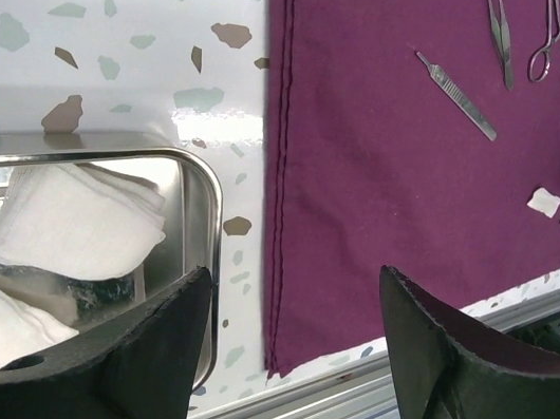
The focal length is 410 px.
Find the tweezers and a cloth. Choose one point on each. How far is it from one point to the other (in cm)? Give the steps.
Tweezers: at (498, 25), depth ≈ 29.3 cm
Cloth: at (73, 225), depth ≈ 19.5 cm
Offset in the image plane ≈ 28.2 cm
Depth offset = 29.3 - 19.5 = 9.8 cm
Total distance = sqrt(offset in the image plane^2 + depth offset^2) = sqrt(28.2^2 + 9.8^2) = 29.9 cm
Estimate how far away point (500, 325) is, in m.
0.527
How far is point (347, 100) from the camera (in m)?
0.255
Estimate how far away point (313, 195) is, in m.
0.274
